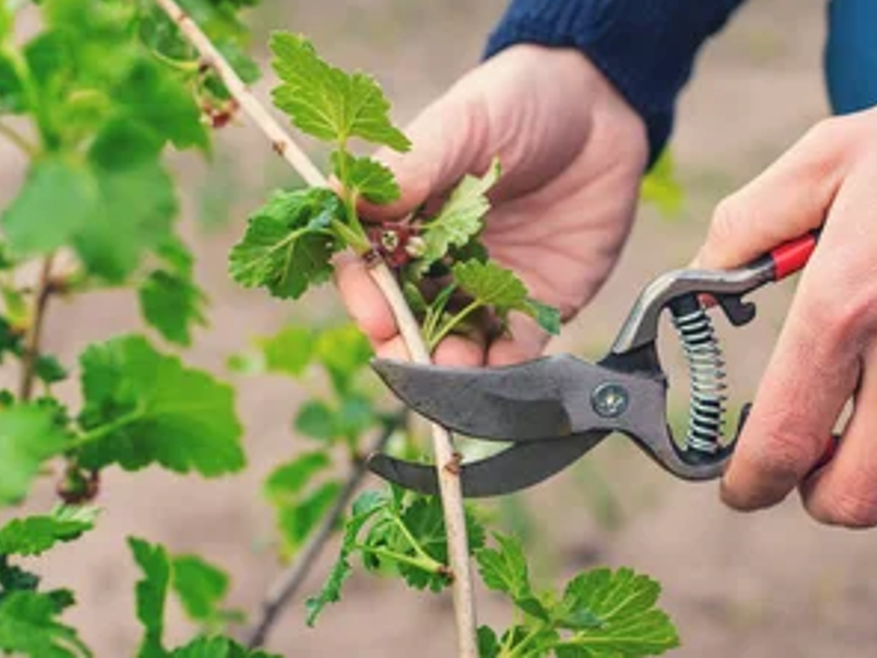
the metal blade near column 493, row 466 distance from viewpoint = 65.4 centimetres
viewer distance to the pruning shears near column 597, row 389 = 65.3 centimetres
